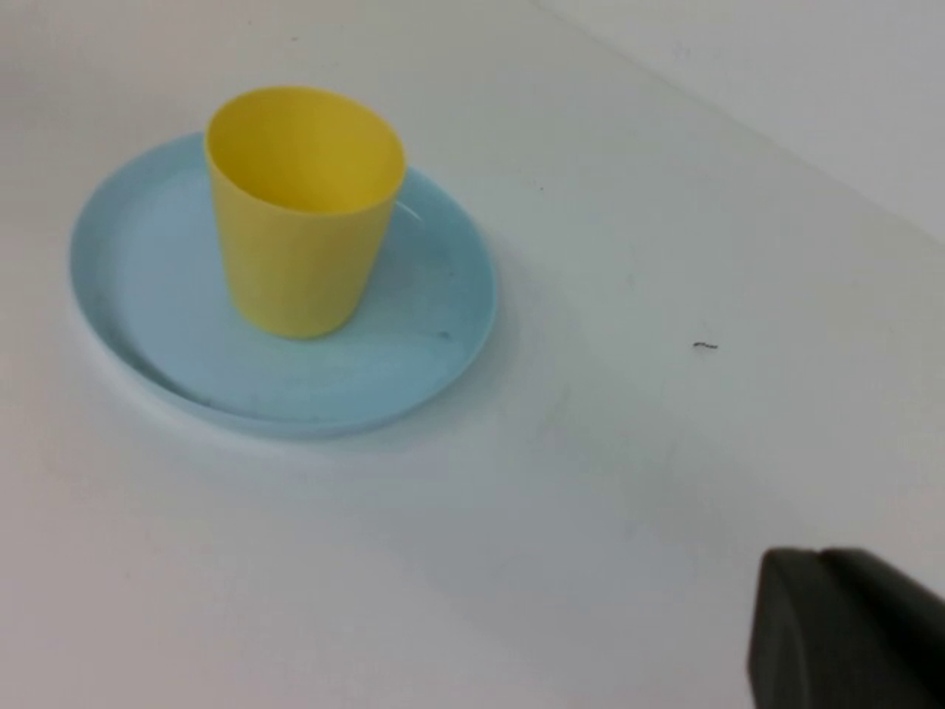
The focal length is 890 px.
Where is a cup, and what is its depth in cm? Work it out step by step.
Location: (306, 166)
Edges: (295, 87), (332, 330)
Apparent size = sqrt((332 - 295)**2 + (330 - 87)**2) = 246 px
Physical size ~ 10.7 cm
Distance from the camera = focal length * physical size / apparent size = 890 * 10.7 / 246 = 38.7 cm
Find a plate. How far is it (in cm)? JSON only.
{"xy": [149, 288], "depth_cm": 40.7}
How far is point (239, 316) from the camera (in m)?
0.41
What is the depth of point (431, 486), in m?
0.38
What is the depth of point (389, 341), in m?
0.42
